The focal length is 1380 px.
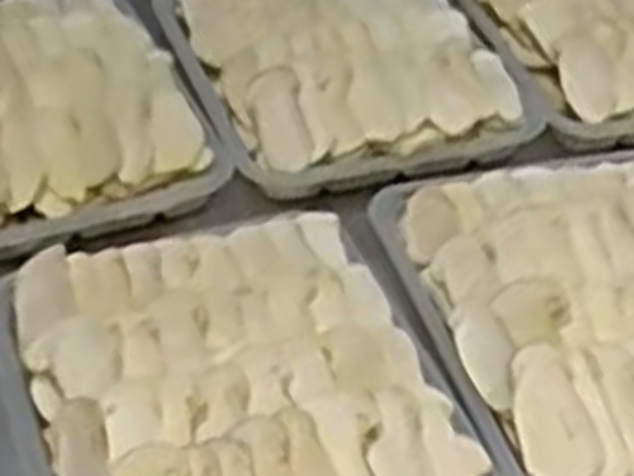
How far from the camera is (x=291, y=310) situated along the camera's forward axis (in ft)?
1.577

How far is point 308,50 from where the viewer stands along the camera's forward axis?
609 millimetres

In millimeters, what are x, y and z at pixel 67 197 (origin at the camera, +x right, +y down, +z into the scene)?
(-96, -16, 546)

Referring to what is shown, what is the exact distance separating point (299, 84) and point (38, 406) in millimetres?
197

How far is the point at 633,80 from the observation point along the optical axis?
0.609 metres

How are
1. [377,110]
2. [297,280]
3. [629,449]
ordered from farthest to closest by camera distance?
[377,110]
[297,280]
[629,449]

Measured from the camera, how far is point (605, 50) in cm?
61.7

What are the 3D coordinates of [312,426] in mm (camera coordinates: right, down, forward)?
(-1, 58, 426)

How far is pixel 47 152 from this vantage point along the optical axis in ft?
1.802

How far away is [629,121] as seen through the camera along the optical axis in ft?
1.967

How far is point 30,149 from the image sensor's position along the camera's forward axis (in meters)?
0.550

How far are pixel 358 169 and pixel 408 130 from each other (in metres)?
0.026

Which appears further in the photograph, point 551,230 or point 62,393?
point 551,230

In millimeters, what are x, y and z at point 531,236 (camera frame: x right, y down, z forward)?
(79, -1, 508)

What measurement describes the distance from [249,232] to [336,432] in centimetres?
12.0

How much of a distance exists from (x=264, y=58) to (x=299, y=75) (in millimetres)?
25

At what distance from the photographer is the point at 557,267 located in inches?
19.31

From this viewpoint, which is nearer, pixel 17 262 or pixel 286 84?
pixel 17 262

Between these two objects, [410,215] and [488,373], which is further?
[410,215]

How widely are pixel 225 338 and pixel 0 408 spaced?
79 mm

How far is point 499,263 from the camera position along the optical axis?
0.497m

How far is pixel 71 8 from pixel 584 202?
0.879 feet

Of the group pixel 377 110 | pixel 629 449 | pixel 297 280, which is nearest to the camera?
pixel 629 449
